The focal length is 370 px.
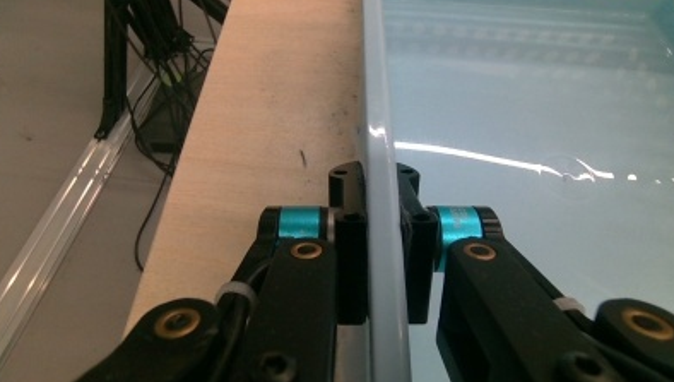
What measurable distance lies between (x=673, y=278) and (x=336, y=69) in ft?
0.671

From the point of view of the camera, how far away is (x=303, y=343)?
0.174ft

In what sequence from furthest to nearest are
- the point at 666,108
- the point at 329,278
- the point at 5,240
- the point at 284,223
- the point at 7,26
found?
the point at 7,26, the point at 5,240, the point at 666,108, the point at 284,223, the point at 329,278

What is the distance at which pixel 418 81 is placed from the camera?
0.228 meters

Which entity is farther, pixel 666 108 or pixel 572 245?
pixel 666 108

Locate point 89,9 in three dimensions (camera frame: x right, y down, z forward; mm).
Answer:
(-895, -657, 1331)

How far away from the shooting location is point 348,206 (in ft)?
0.305

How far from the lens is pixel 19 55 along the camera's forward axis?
1197 millimetres

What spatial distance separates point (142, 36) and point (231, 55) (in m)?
0.861

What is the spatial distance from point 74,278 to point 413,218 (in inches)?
40.17

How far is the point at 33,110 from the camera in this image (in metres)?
1.084

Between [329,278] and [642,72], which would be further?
[642,72]

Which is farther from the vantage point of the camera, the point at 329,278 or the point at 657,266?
the point at 657,266

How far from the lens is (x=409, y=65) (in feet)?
0.769

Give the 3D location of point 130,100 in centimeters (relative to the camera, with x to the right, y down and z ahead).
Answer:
(-59.6, -26.2, 106.7)

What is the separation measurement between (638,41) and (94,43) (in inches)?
58.24

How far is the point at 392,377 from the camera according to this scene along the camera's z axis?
7.0 cm

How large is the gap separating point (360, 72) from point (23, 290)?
98.3 centimetres

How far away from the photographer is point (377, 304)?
7.7 cm

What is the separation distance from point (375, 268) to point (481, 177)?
0.132m

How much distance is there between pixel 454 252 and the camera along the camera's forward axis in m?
0.075

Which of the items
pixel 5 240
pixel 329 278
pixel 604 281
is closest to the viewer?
pixel 329 278

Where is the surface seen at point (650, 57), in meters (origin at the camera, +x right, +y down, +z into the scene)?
(0.205, -0.087, 0.240)
